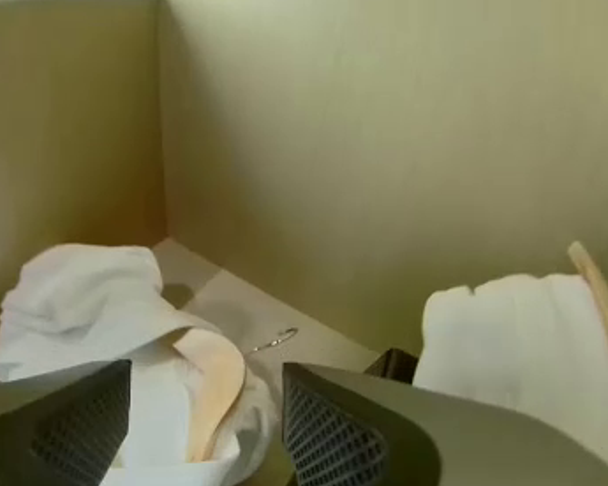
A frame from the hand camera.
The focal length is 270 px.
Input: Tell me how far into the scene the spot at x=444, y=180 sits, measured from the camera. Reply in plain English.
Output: The distance between the lens and the spot at x=444, y=180 is 0.339 m.
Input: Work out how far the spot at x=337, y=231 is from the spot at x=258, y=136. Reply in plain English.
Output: Taking depth into account, the spot at x=337, y=231 and the spot at x=258, y=136 are 0.193 m apart.
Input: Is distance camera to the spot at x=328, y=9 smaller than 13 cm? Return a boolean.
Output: False
